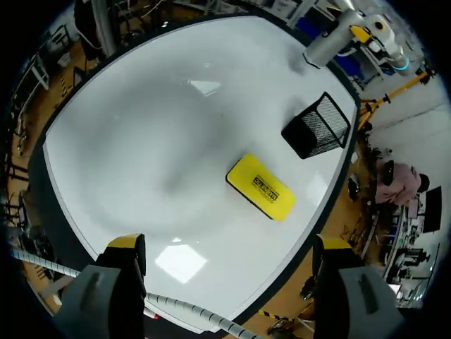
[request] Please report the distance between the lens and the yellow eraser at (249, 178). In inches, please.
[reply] 8.0
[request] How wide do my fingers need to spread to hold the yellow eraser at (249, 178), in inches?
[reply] 2.0
